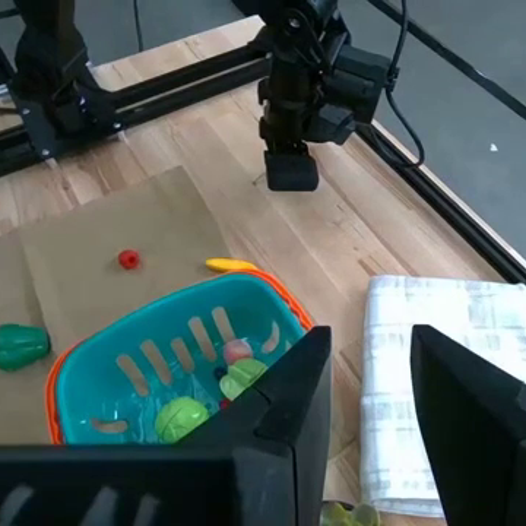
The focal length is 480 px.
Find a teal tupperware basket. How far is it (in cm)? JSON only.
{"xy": [149, 360], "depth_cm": 50.2}
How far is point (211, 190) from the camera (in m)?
0.686
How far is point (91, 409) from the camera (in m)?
0.454
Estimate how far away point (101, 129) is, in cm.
72.3
